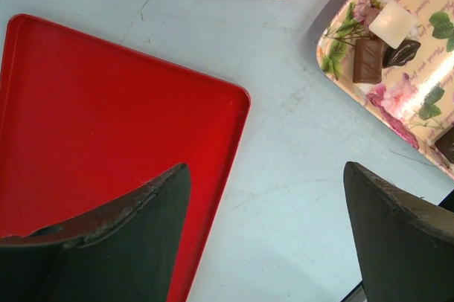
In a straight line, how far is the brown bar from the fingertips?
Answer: Looks like 0.146 metres.
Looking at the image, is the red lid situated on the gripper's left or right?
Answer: Should be left.
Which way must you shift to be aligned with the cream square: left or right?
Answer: Looks like right.
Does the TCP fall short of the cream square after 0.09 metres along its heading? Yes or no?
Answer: yes
